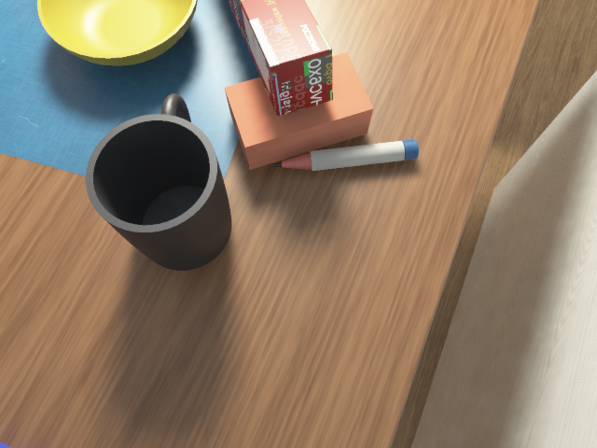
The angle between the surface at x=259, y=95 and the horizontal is 0 deg.
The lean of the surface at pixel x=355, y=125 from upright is 0 deg.
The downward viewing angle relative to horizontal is 70 deg.
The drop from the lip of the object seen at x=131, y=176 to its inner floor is 3.6 inches.
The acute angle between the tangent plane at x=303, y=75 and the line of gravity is 11 deg.
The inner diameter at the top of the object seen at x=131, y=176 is 2.8 inches.
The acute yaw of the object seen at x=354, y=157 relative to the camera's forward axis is 83 deg.
